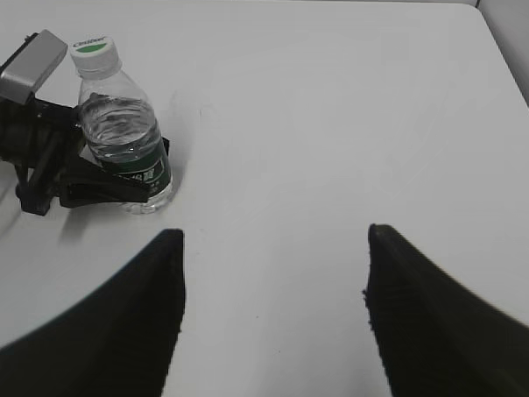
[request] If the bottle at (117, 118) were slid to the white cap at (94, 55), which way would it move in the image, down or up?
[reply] up
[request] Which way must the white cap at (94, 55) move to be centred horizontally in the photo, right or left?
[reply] right
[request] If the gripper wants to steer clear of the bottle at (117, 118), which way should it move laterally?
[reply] right
